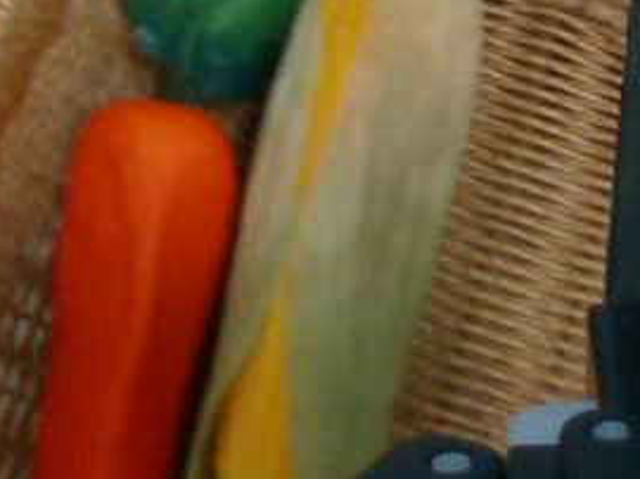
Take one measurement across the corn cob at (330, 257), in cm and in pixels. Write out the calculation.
True size: about 5.2 cm
Edges: (240, 234), (431, 283)
Size in the image = sqrt((431 - 240)^2 + (283 - 234)^2) = 197 px
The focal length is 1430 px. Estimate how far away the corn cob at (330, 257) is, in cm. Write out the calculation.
Distance = focal length * true size / size in the image = 1430 * 5.2 / 197 = 37.7 cm
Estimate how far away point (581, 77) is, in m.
0.439
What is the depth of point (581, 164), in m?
0.428
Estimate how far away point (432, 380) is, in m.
0.402
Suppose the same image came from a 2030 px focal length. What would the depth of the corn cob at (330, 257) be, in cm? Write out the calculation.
Distance = focal length * true size / size in the image = 2030 * 5.2 / 197 = 53.6 cm
